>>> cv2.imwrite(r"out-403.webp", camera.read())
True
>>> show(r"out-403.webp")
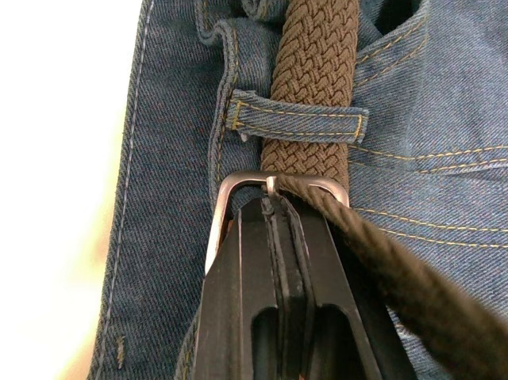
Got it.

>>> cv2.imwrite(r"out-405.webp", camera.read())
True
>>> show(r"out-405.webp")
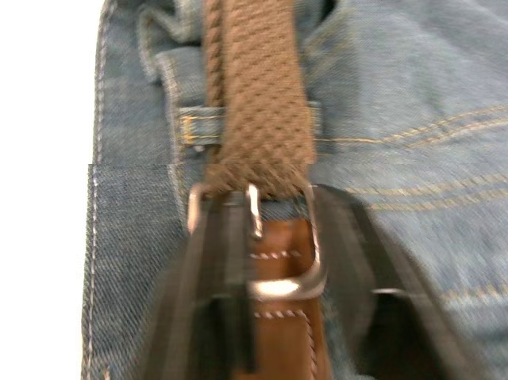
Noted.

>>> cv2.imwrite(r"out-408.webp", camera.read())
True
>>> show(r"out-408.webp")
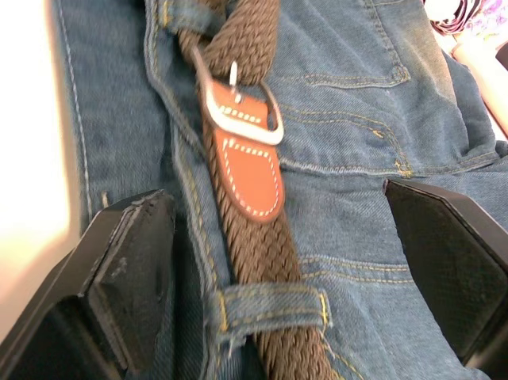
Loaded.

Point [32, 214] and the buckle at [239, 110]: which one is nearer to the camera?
point [32, 214]
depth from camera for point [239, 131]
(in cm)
Estimated at 12.6 centimeters.
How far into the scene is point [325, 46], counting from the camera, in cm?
About 25.1 centimeters from the camera.
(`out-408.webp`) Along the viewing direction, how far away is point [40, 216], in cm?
Close to 10.4 centimeters.
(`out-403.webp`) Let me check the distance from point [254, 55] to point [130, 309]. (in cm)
Best guess: 9.5 centimeters.
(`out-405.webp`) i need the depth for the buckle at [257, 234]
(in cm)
I'd say 9.4 centimeters.
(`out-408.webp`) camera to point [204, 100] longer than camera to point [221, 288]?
Yes.
